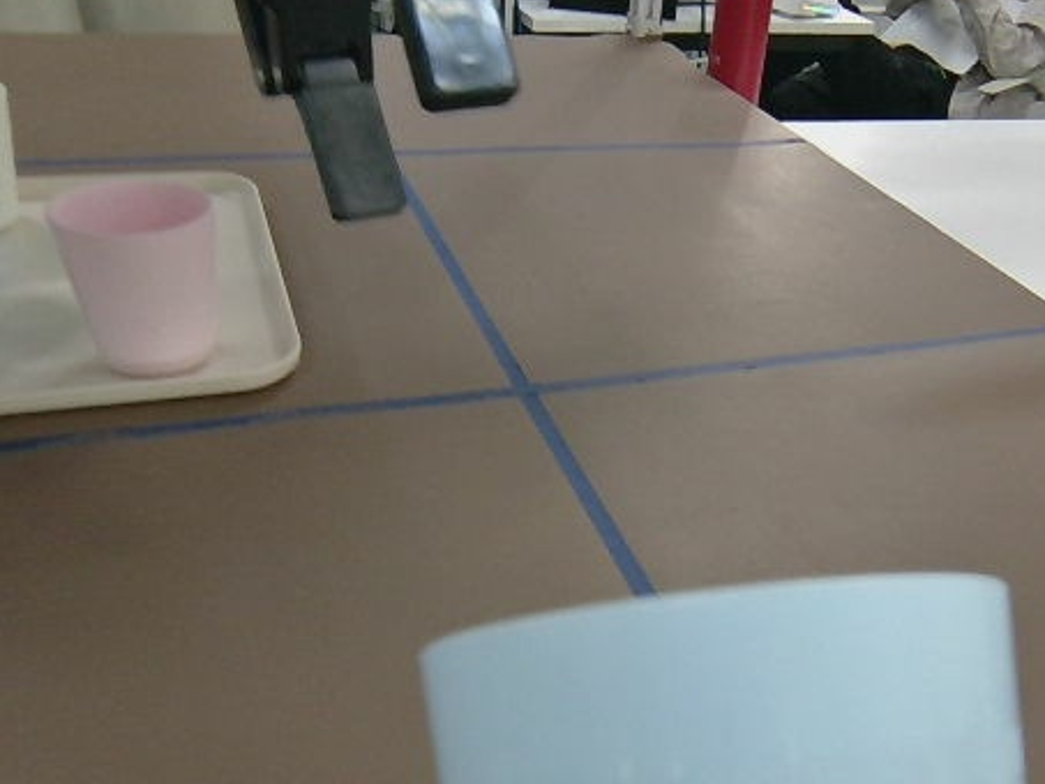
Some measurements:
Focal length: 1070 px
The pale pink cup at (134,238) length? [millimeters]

100 mm

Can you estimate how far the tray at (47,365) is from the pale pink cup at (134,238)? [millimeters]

103 mm

